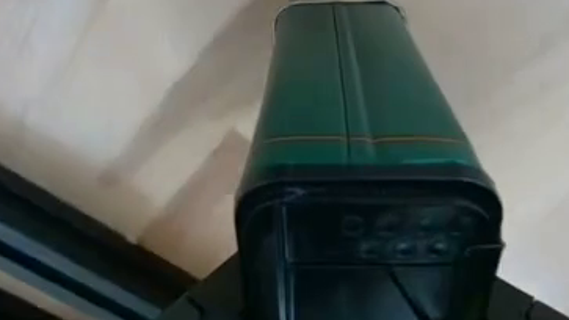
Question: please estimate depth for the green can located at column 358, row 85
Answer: 79 mm

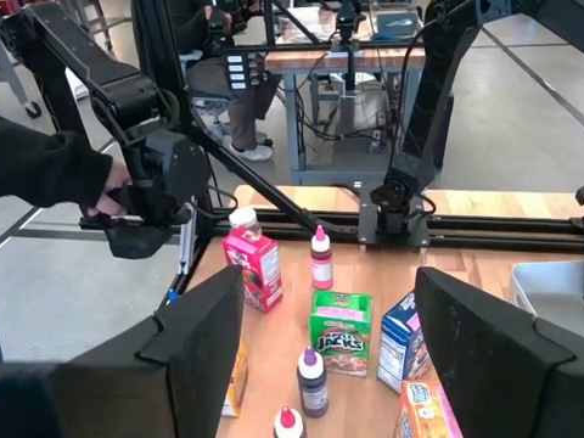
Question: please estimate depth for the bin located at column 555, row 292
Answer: 582 mm

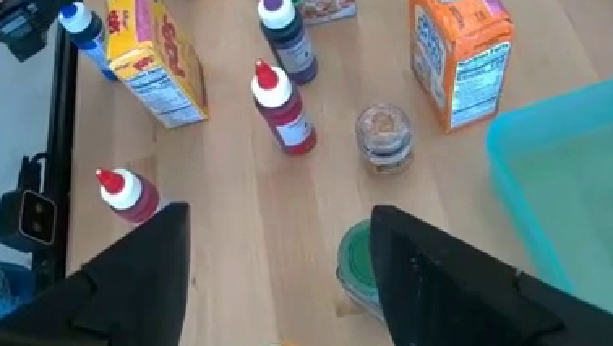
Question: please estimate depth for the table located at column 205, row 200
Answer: 462 mm

